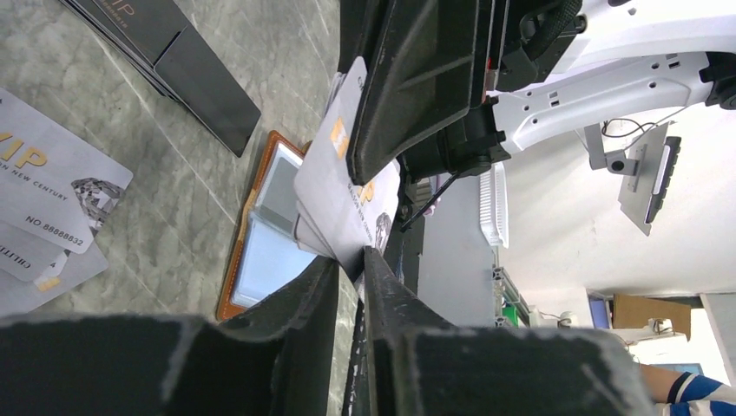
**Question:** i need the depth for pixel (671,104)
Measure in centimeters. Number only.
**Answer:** 36.5

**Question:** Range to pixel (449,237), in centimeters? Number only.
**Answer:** 66.4

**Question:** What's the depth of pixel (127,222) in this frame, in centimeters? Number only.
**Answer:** 21.3

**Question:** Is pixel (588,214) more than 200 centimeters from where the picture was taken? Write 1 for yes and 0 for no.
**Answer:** 0

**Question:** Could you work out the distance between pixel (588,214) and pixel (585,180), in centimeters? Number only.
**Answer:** 25.7

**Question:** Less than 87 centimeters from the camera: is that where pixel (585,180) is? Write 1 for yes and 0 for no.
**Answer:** 0

